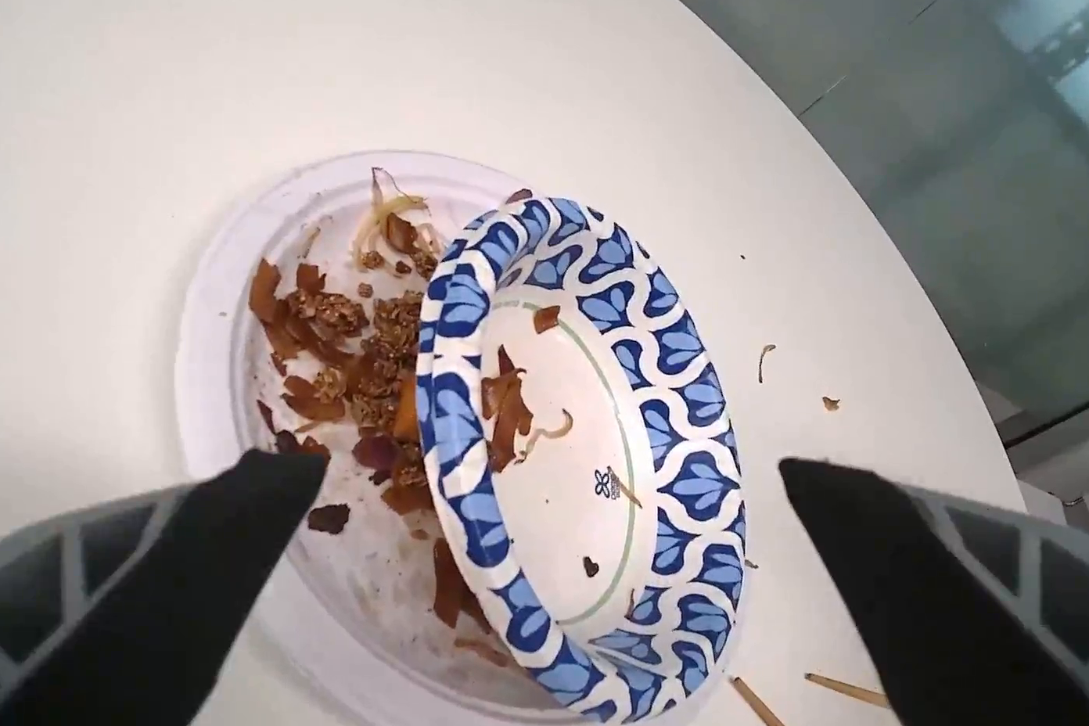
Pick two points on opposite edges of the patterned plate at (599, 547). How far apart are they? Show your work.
True span ~ 16.9 cm
Edges: (519, 201), (645, 717)
Span in pixels = sqrt((645 - 519)**2 + (717 - 201)**2) = 531 px
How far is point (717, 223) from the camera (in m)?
0.561
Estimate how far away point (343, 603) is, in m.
0.227
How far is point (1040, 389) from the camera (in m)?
1.695
